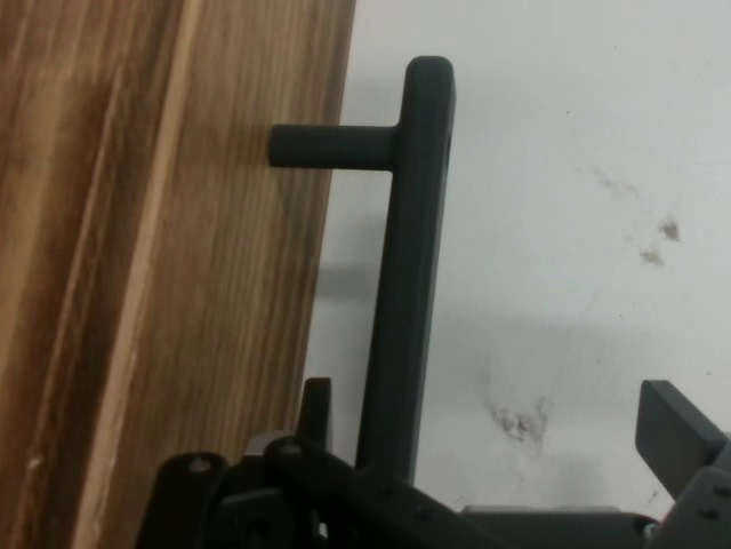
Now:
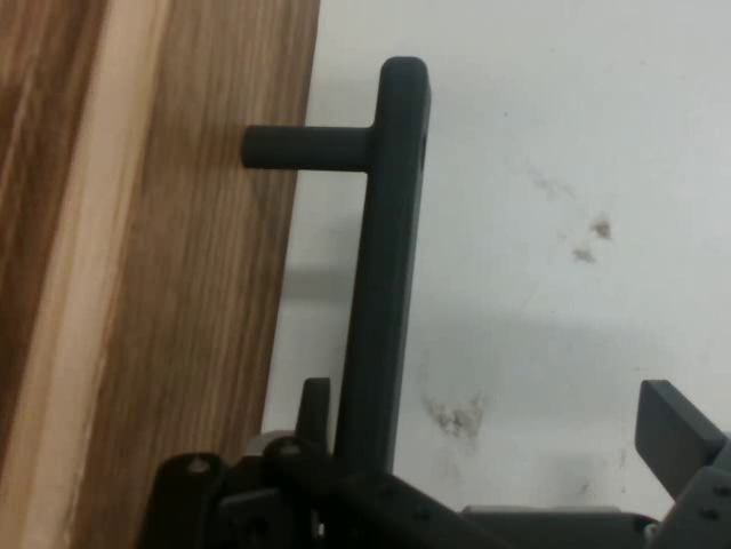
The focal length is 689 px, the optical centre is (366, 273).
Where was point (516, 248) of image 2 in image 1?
[580, 250]
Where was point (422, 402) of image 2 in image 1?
[483, 405]
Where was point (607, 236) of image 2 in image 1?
[675, 237]
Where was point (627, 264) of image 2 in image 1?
[697, 267]
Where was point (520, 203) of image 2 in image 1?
[583, 203]
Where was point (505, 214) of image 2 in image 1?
[568, 215]
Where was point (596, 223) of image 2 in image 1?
[664, 225]
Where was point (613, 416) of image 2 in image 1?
hidden
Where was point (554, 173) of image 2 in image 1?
[619, 173]
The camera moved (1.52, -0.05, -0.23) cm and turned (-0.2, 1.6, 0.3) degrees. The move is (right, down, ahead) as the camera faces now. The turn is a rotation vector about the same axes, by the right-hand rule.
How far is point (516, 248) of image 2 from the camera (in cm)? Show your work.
In image 1: (580, 250)
Lens distortion: small
Corrected for the turn = (580, 250) rotated by (0.2, -1.6, -0.3) degrees = (559, 247)
Shift in x = 559 - 516 = 43 px
Pixels from centre = 559 - 366 = 193 px
Depth = (focal length · move right - pixels from centre · move ahead) / shift = (689 · 1.52 - 193 · (-0.23)) / 43 = (1047.28 - (-44.39)) / 43 = 1091.67 / 43 = 25.4 cm
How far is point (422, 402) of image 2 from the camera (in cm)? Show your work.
In image 1: (483, 405)
Lens distortion: small
Corrected for the turn = (483, 405) rotated by (0.2, -1.6, -0.3) degrees = (464, 401)
Shift in x = 464 - 422 = 42 px
Pixels from centre = 464 - 366 = 98 px
Depth = (focal length · move right - pixels from centre · move ahead) / shift = (689 · 1.52 - 98 · (-0.23)) / 42 = (1047.28 - (-22.54)) / 42 = 1069.82 / 42 = 25.5 cm
